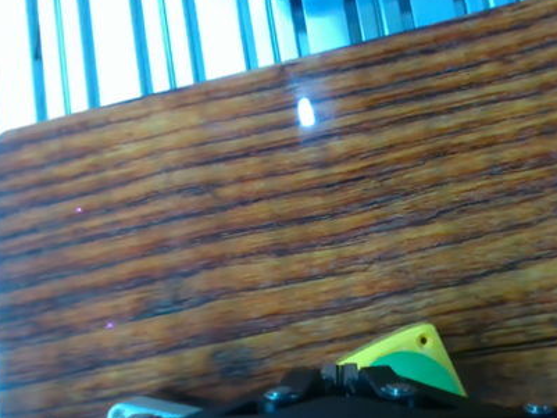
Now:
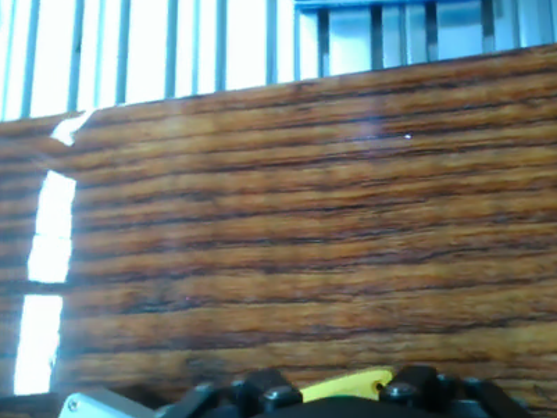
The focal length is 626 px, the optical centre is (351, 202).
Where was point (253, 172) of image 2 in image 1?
[248, 159]
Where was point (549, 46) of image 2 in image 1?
[515, 4]
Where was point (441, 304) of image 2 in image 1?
[454, 259]
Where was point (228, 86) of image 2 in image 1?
[207, 76]
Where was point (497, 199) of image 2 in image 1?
[490, 153]
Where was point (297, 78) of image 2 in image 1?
[278, 60]
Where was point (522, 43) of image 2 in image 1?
[491, 4]
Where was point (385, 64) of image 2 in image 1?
[363, 37]
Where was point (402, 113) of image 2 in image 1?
[388, 83]
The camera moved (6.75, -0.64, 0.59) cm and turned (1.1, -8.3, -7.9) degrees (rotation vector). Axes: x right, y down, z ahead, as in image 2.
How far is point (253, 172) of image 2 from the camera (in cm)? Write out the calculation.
Match in image 1: (248, 159)
Lens distortion: small
Without the rotation = (248, 159) rotated by (-1.1, 8.3, 7.9) degrees = (345, 164)
Disparity in x = 345 - 253 = 92 px
Pixels from centre = 345 - 351 = -6 px
Depth = (focal length · move right - pixels from centre · move ahead) / disparity = (626 · 6.75 - (-6) · 0.59) / 92 = (4225.5 - (-3.54)) / 92 = 4229.04 / 92 = 46.0 cm
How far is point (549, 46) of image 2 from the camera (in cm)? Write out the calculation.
Match in image 1: (515, 4)
Lens distortion: small
Without the rotation = (515, 4) rotated by (-1.1, 8.3, 7.9) degrees = (642, 39)
Disparity in x = 642 - 549 = 93 px
Pixels from centre = 642 - 351 = 291 px
Depth = (focal length · move right - pixels from centre · move ahead) / disparity = (626 · 6.75 - 291 · 0.59) / 93 = (4225.5 - 171.69) / 93 = 4053.81 / 93 = 43.6 cm
